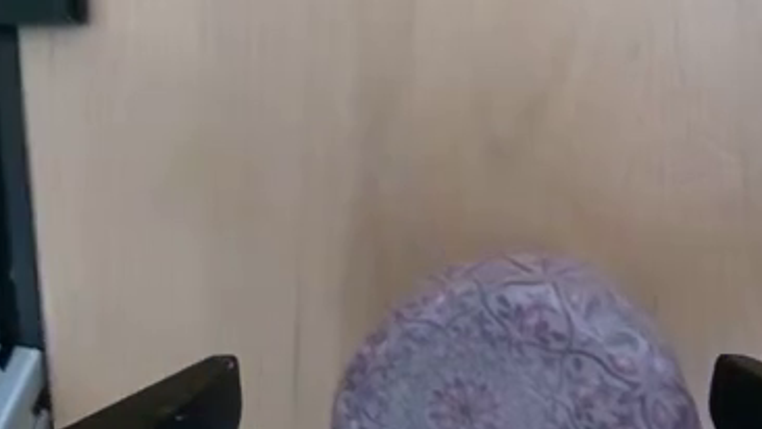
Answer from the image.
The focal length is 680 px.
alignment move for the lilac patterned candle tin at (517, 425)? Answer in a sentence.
Aiming the tool tip at the lilac patterned candle tin without moving forward requires 0.3 inches to the right and 0.3 inches down.

